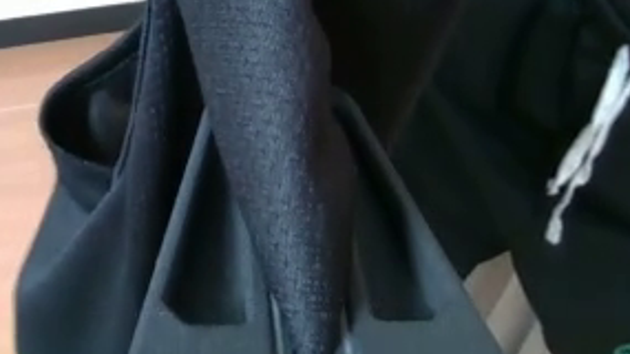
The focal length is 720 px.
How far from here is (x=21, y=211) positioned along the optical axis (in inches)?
53.33

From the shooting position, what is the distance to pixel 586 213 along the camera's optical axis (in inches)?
22.35

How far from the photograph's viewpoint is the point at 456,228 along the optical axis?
0.649 metres

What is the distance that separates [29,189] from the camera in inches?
54.81

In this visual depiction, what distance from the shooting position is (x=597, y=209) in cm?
56.4

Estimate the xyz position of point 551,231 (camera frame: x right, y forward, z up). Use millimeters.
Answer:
(177, 570, -41)

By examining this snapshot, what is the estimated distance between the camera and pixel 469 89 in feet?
1.823

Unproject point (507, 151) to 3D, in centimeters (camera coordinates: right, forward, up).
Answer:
(14.6, 57.1, 2.0)

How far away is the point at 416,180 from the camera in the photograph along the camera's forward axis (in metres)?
0.609

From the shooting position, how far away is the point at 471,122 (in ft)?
1.867

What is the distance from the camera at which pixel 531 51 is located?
0.516 metres
